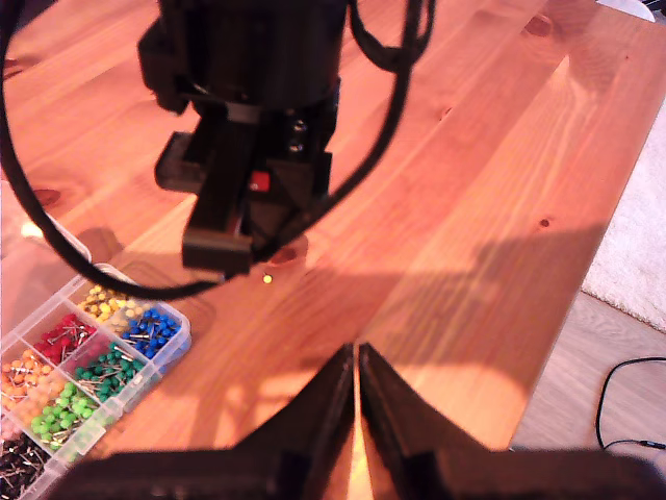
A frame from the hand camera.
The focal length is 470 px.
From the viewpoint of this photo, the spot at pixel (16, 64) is 0.358 m away.
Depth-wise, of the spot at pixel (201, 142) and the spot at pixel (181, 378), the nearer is the spot at pixel (201, 142).
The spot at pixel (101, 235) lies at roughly 0.274 m from the camera.
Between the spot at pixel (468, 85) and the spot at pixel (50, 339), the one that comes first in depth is the spot at pixel (50, 339).
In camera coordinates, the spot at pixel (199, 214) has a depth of 0.123 m.
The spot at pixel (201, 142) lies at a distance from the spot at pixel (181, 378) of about 0.125 m.
